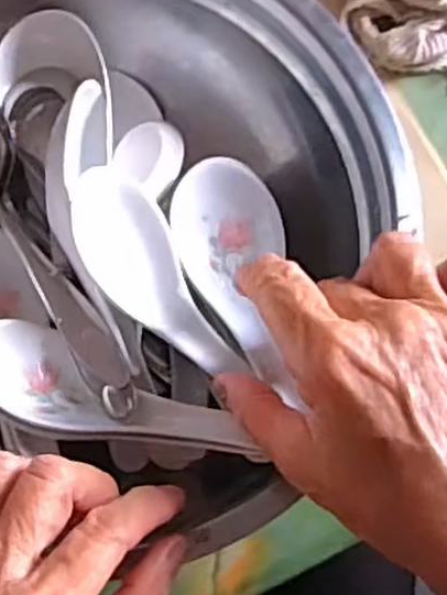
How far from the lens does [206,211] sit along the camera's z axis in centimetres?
36.8

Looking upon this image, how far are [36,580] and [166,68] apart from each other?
244mm

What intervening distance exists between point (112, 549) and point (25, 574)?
2.9 centimetres

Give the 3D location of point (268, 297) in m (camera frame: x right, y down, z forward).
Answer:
(0.014, 0.001, 0.285)

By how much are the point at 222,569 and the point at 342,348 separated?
155mm

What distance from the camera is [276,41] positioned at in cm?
36.1

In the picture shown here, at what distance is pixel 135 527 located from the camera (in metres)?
0.266

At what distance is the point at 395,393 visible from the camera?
0.254 meters

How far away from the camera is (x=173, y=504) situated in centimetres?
28.5

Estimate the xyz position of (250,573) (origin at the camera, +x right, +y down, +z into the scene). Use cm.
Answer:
(1.2, 12.6, 36.7)

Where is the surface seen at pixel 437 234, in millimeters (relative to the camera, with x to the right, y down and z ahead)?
(101, -28, 421)

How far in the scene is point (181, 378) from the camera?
351 mm

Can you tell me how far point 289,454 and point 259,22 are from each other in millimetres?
185

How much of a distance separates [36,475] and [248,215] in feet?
0.525

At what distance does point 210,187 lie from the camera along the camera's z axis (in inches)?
14.43

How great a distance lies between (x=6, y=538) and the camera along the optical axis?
25.1 centimetres

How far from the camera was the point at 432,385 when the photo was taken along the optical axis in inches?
10.27
